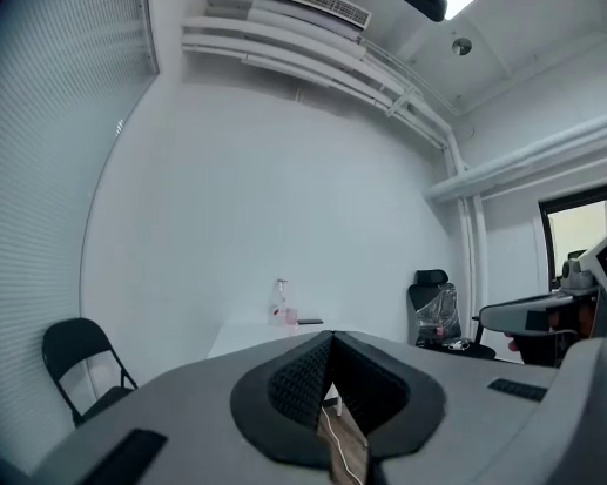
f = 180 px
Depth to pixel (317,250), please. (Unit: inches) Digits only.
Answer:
51.4
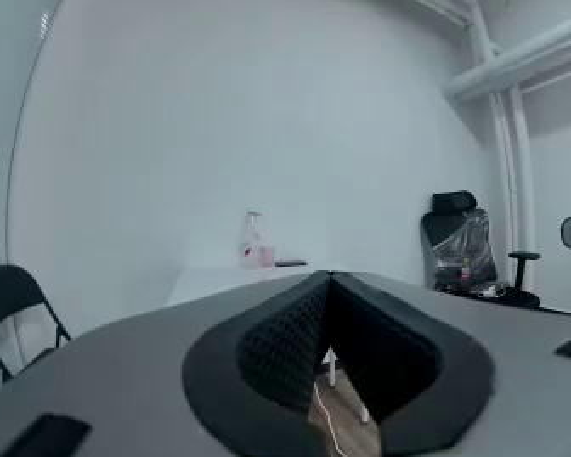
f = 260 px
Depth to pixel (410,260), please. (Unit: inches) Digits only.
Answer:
70.7
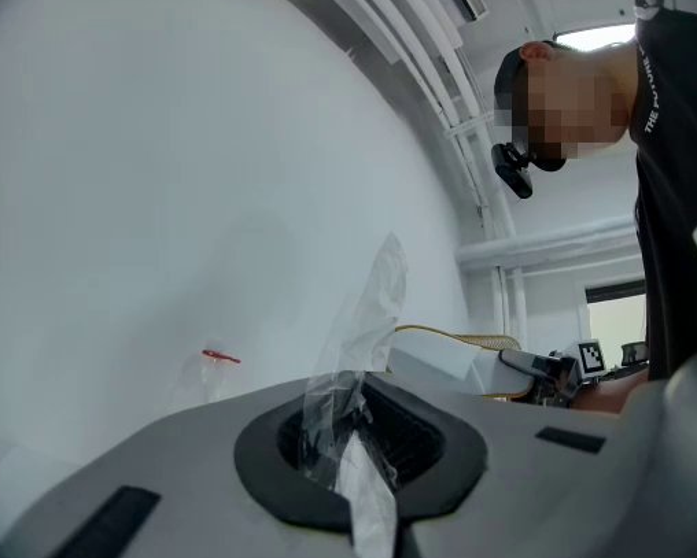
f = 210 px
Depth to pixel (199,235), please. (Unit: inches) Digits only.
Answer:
13.7
